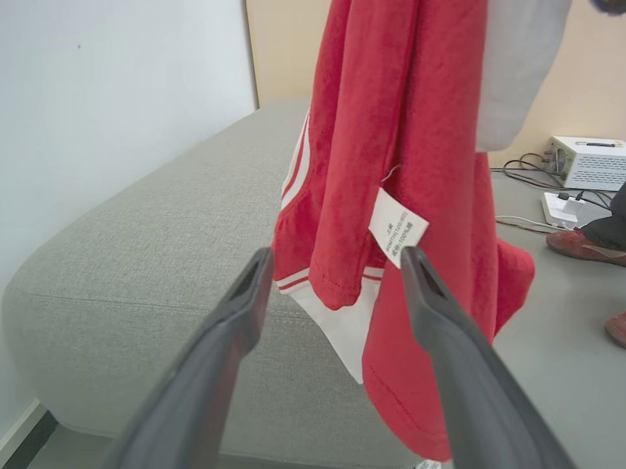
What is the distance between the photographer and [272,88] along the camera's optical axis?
114.0 centimetres

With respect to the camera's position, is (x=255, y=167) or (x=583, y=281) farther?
(x=583, y=281)

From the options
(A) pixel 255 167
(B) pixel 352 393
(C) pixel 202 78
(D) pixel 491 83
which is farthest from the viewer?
(C) pixel 202 78

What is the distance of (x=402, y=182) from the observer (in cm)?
15.8

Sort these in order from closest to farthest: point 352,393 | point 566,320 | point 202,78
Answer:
point 352,393, point 566,320, point 202,78

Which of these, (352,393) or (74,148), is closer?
(352,393)

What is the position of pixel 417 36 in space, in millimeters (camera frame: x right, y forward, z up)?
(47, 142, 89)

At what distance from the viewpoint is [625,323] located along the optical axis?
584 mm

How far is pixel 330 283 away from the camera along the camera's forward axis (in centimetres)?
18.6

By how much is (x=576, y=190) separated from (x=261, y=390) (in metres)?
1.365

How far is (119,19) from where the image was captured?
0.639m

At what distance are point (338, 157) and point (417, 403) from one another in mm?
141

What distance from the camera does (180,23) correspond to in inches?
32.50

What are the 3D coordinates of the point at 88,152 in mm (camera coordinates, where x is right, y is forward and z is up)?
(-406, 597, 149)

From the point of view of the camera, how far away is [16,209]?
0.473 meters

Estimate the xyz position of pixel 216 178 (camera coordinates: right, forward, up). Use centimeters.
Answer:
(-15.2, 52.3, 8.8)

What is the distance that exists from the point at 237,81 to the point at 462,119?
1146 mm

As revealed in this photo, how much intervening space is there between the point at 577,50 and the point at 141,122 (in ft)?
4.859

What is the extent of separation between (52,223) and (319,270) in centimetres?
54.7

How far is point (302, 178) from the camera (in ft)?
0.717

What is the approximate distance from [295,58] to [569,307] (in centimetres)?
107.8

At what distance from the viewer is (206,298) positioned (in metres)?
0.329

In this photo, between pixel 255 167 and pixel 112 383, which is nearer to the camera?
pixel 112 383
